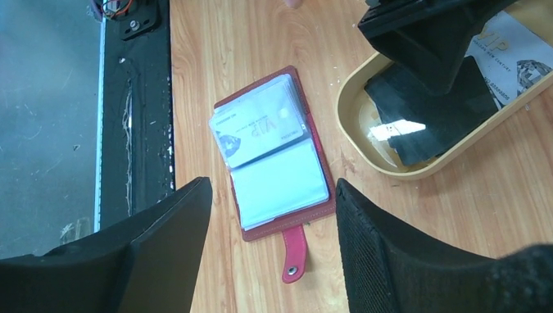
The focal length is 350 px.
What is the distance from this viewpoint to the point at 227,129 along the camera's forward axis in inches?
14.35

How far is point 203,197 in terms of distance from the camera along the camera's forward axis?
0.448ft

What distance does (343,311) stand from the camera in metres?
0.30

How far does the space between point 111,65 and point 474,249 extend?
1.636 feet

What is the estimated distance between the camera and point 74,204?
48.1 cm

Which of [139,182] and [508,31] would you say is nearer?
[508,31]

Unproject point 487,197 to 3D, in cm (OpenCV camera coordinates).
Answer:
(16.5, 3.2, 27.2)

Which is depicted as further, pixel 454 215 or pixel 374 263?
pixel 454 215

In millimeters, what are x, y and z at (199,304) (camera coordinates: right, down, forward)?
(-79, 151, 368)

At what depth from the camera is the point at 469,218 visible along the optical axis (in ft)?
0.90

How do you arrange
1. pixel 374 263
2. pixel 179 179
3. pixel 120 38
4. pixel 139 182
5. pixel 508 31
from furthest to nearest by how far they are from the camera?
pixel 120 38 > pixel 139 182 > pixel 179 179 > pixel 508 31 > pixel 374 263

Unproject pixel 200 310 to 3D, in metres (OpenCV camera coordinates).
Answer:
(-0.078, 0.157, 0.367)

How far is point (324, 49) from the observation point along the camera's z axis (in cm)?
36.1

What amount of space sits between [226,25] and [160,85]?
0.384ft

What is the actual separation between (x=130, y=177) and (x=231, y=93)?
0.17 m

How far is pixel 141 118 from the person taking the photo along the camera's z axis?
461 millimetres

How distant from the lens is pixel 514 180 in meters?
0.27

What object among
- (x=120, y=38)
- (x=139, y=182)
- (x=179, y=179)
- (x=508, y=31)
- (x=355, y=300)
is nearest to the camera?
(x=355, y=300)

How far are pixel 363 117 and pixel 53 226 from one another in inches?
17.37

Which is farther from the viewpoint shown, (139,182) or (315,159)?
(139,182)

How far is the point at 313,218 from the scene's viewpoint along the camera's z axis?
327mm

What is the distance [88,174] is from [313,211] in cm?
32.7
